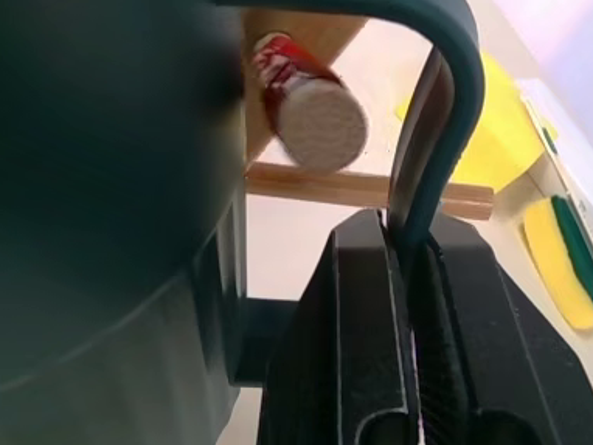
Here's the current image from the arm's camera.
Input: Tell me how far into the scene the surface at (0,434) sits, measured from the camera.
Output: Roughly 81 millimeters
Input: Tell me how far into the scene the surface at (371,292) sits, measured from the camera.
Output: Roughly 71 millimeters
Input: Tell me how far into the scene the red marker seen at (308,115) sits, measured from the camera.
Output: Roughly 93 millimeters
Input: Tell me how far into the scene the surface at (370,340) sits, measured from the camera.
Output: Roughly 65 millimeters
